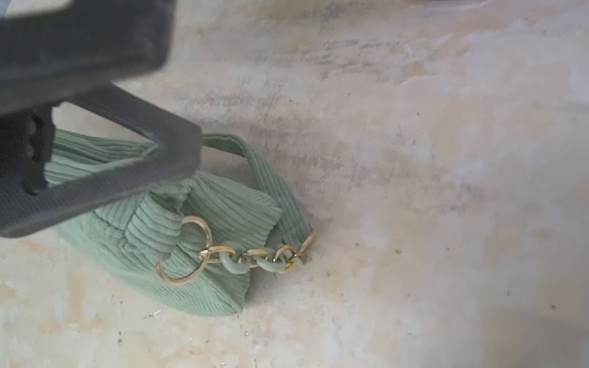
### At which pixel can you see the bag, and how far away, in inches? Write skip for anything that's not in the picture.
(168,225), 7.6 inches

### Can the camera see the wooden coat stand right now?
nope

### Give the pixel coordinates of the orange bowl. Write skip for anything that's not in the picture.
skip

